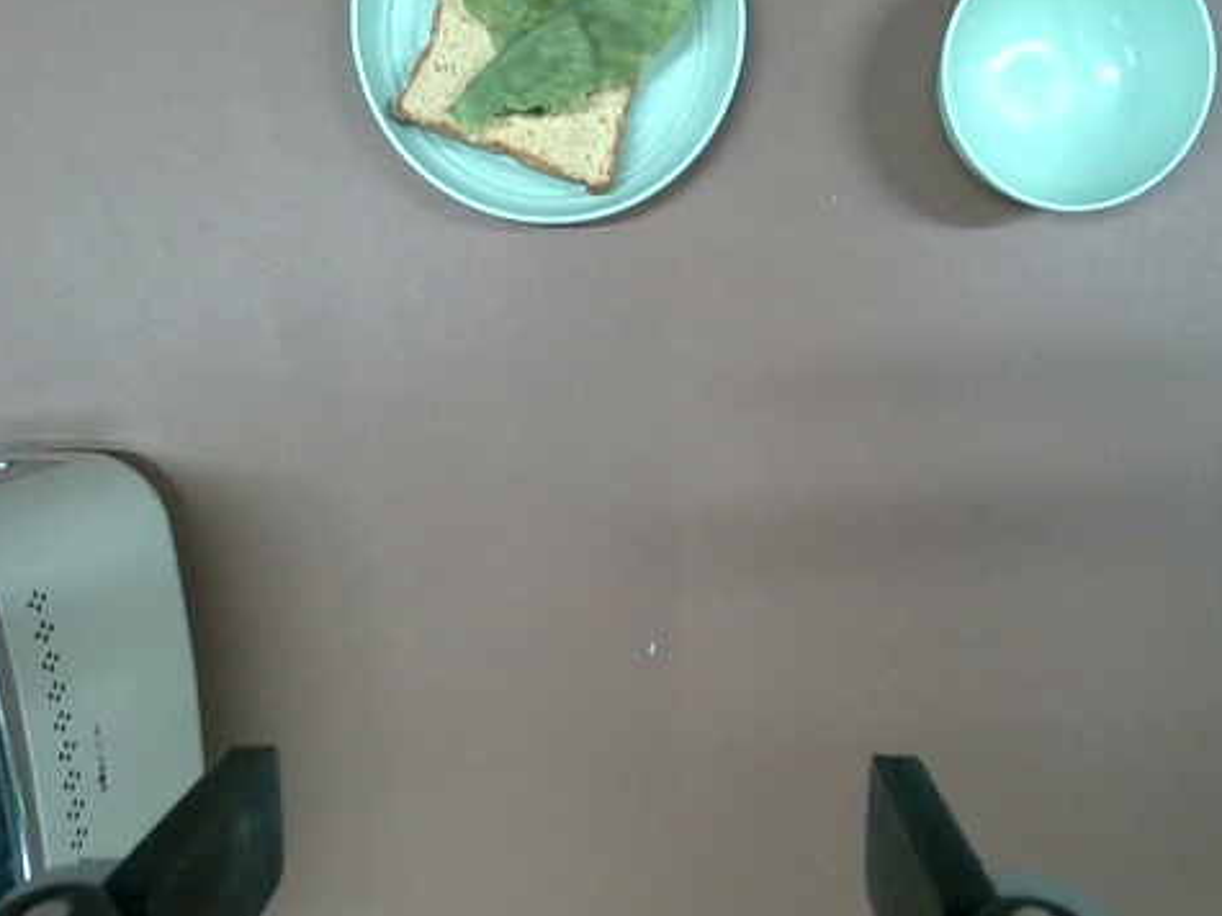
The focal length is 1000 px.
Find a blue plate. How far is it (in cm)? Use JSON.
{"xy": [685, 99], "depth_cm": 51.8}
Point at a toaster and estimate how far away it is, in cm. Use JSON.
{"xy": [3, 724], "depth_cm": 38.2}
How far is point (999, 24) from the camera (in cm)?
50.4
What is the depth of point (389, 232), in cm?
53.1
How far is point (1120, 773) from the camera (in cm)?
57.7
